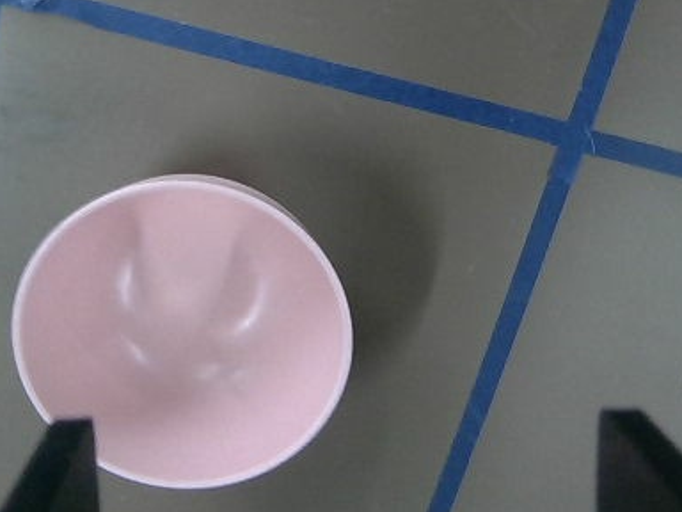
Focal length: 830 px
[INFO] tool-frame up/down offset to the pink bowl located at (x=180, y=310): down by 3 centimeters
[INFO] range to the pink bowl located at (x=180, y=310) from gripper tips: 19 centimeters
